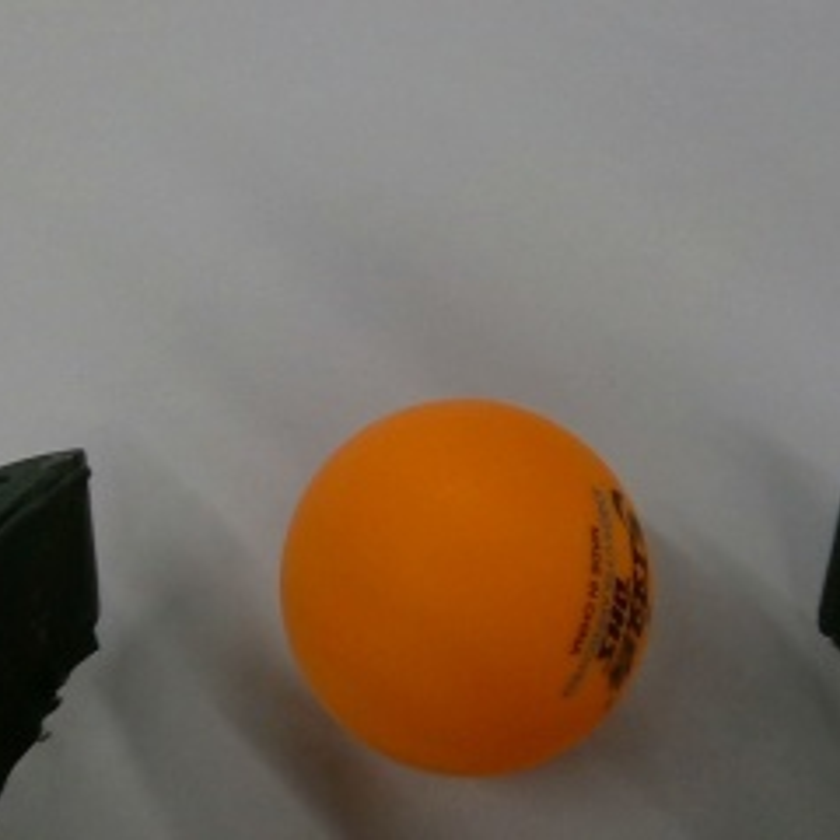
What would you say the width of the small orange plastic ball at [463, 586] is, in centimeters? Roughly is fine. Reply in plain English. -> A grasp on the small orange plastic ball at [463, 586] requires a jaw opening of about 4 cm.
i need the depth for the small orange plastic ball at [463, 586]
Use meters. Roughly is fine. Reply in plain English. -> Relative to the camera, the small orange plastic ball at [463, 586] sits at a depth of 0.07 m.
